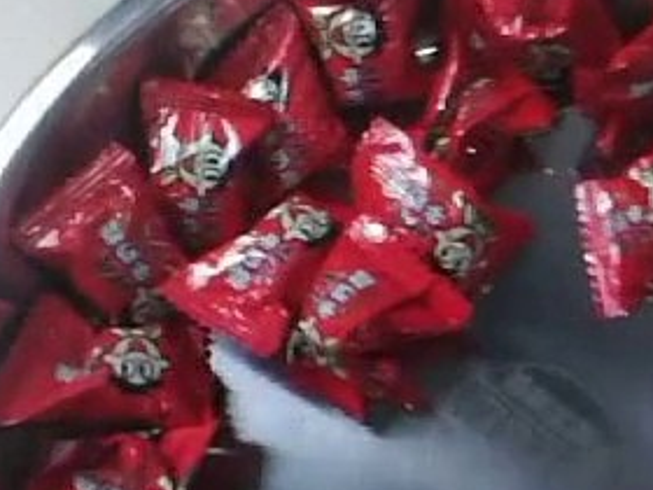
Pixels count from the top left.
1. Where along the depth axis is the point at <5, 59>, counting from the camera?
A: 52.7 centimetres
B: 28.5 centimetres
B
2. Please compute the straight-line distance between the point at <458, 383> and the point at <488, 204>.
A: 1.3 centimetres
B: 3.7 centimetres
C: 2.2 centimetres
B
3. Depth of the point at <649, 276> from the viewer?
A: 43.3 centimetres
B: 22.7 centimetres
B
4. Find the distance between the point at <409, 3> and the camera.
A: 36.8 centimetres
B: 55.7 centimetres
C: 24.4 centimetres
C
5. how far between the point at <5, 59> and the point at <593, 288>
A: 15.2 centimetres
B: 29.9 centimetres
C: 58.9 centimetres
A
6. how far the point at <649, 276> from the point at <8, 372>
A: 8.2 centimetres
B: 20.1 centimetres
C: 12.8 centimetres
C
